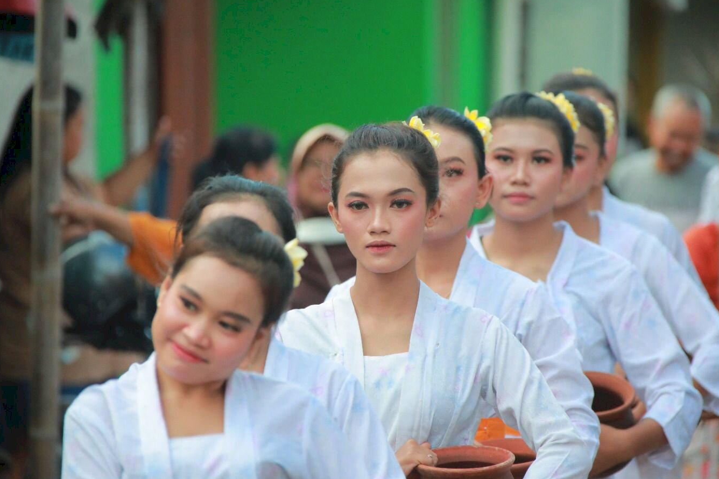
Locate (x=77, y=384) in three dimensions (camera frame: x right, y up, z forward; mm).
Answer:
(-1254, -646, 10923)

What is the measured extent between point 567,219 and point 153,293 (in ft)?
10.2

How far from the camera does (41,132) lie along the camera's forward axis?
843 cm

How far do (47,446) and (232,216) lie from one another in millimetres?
3696

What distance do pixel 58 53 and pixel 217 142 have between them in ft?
12.3

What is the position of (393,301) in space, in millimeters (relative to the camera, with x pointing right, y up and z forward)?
(86, -158, 6277)

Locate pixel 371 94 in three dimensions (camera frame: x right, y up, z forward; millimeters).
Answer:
(95, 1187, 20042)

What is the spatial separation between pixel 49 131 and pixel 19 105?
134 inches

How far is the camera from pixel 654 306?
790 centimetres

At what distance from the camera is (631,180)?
16.5 metres

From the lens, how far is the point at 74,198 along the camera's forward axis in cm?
1024

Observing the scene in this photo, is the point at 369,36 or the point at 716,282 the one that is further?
the point at 369,36

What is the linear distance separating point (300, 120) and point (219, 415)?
50.1 feet

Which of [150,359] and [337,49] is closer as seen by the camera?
[150,359]

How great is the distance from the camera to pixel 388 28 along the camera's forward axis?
19.9m

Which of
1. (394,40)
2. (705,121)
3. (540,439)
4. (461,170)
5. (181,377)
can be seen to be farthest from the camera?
(394,40)

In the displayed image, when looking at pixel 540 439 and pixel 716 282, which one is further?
pixel 716 282

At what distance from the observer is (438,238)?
7.17 metres

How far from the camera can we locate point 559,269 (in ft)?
26.2

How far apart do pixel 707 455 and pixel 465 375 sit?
12.1ft

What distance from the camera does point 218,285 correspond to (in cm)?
477

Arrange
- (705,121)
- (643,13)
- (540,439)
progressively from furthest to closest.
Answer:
(643,13), (705,121), (540,439)

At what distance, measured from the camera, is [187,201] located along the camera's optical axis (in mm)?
6622
